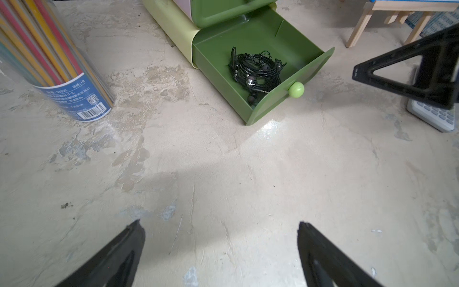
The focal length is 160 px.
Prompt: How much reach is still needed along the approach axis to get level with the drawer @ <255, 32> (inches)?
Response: about 14 in

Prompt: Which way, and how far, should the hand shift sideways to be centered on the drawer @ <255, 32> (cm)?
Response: right 8 cm

